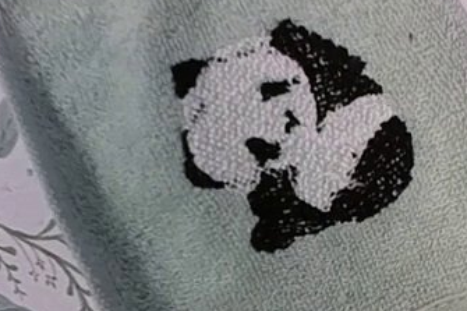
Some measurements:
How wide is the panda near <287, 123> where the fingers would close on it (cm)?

About 5.5cm.

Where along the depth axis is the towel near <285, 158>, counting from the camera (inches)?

4.6in, roughly.

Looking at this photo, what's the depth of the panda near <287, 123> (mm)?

It's roughly 116mm from the lens.

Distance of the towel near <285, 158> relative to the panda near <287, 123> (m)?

I get 0.009m.

